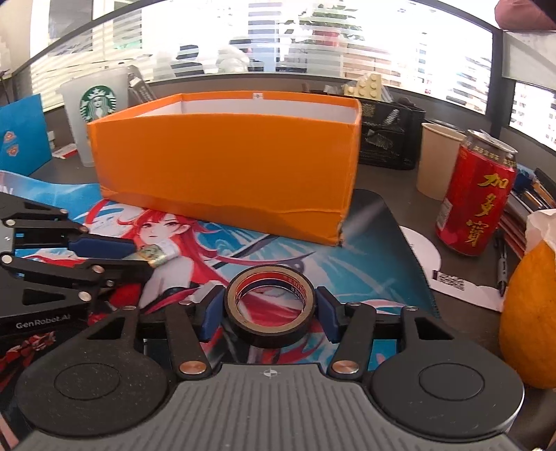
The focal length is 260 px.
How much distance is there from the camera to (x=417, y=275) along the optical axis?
0.186 metres

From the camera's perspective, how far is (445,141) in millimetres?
253

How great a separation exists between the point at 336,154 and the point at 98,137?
0.249 m

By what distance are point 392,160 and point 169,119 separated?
0.345m

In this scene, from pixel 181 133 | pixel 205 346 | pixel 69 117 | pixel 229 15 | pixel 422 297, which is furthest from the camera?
pixel 229 15

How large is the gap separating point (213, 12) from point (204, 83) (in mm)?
164

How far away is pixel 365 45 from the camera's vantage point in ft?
1.209

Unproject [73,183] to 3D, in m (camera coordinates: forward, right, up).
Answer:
(0.346, -0.331, 0.081)

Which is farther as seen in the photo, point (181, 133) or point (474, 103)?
point (474, 103)

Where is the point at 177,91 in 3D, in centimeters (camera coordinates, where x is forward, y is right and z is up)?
(47.8, -19.6, 30.1)

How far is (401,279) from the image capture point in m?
0.184

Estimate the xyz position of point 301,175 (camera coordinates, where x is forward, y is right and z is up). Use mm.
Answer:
(187, 24, 40)

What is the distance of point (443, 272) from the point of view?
0.188 meters

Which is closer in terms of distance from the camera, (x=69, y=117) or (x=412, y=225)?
(x=412, y=225)

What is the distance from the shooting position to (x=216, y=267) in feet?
0.646

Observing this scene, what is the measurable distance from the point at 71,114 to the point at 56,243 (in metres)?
0.359

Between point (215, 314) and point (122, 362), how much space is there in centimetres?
6.2

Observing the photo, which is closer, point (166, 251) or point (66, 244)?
point (66, 244)

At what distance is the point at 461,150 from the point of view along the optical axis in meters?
0.178

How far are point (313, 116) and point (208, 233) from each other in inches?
9.02

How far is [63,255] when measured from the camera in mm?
200

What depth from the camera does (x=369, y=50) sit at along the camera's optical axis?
1.223 feet

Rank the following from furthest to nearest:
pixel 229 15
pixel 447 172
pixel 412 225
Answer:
pixel 229 15 → pixel 447 172 → pixel 412 225
